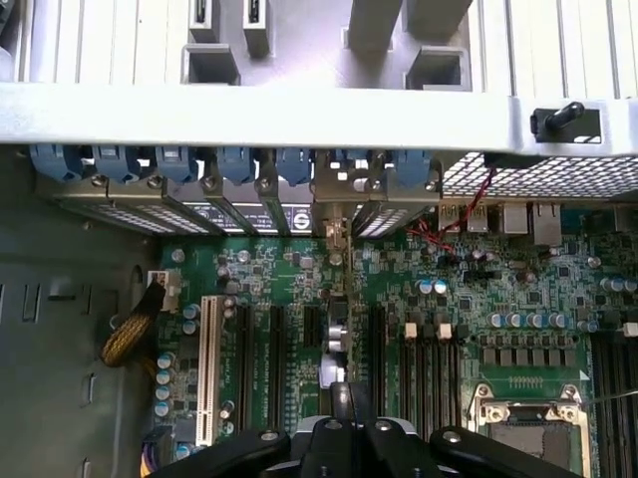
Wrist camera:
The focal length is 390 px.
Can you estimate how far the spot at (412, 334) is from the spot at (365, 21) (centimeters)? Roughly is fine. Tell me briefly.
The distance is about 20 cm.
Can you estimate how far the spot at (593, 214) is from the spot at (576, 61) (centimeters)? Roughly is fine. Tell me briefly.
The distance is about 13 cm.
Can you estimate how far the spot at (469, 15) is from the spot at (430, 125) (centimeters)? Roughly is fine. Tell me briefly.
The distance is about 26 cm.
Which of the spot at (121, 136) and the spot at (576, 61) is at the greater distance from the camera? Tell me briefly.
The spot at (576, 61) sits farther back.
